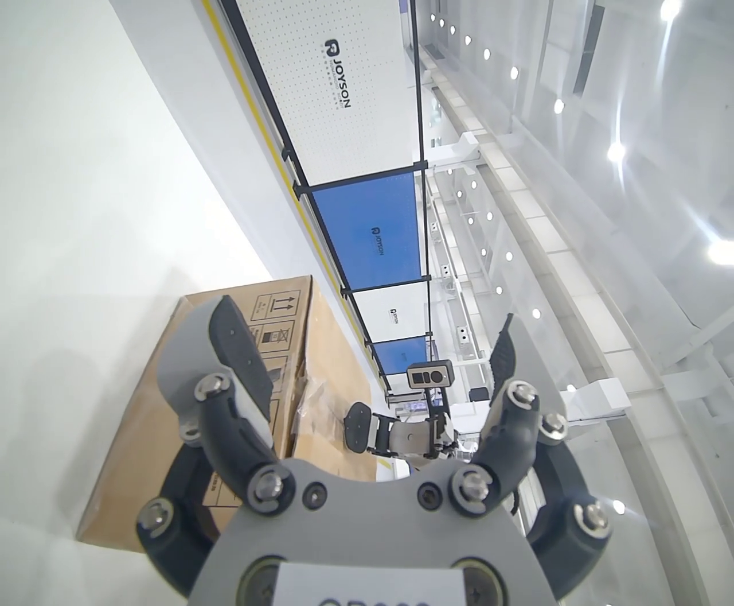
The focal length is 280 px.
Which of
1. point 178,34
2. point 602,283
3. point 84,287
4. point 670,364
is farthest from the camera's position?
point 602,283

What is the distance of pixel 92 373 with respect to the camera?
213mm

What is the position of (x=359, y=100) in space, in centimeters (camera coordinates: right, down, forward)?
(-10.6, -144.7, 190.1)

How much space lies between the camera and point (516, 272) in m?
6.95

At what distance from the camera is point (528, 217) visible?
614.9 centimetres

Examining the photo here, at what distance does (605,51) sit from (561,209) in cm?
285.2

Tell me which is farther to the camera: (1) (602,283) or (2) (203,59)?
(1) (602,283)

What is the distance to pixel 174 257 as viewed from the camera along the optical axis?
31.6cm

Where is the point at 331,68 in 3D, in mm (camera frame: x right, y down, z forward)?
(-286, -1558, 1742)

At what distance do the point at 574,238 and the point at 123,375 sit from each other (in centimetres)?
712.8

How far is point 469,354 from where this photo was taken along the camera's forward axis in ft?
23.18

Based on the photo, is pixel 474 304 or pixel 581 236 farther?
pixel 474 304

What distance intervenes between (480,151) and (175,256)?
8449 mm

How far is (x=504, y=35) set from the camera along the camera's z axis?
237.05 inches

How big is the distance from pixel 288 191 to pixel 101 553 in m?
2.39

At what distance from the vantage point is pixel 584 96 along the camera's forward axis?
467.3cm

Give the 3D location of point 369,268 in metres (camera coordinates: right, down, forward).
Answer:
(-0.052, -0.411, 3.253)

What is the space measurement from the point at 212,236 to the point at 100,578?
1.224 feet

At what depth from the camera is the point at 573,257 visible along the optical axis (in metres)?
5.65

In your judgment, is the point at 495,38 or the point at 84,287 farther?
the point at 495,38

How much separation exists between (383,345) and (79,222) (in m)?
4.40

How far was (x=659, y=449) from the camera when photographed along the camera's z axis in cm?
412.9

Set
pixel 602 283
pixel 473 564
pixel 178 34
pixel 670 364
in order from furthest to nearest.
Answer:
pixel 602 283 > pixel 670 364 > pixel 178 34 > pixel 473 564
